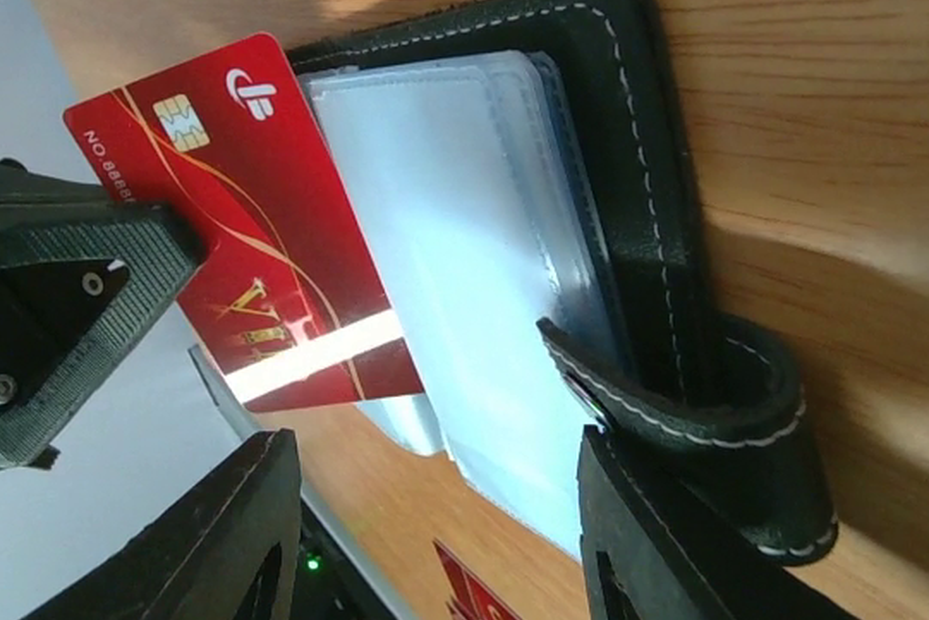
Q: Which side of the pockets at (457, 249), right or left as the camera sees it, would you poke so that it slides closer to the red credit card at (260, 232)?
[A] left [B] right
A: B
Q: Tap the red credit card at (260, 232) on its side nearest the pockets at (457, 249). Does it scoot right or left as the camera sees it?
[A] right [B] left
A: B
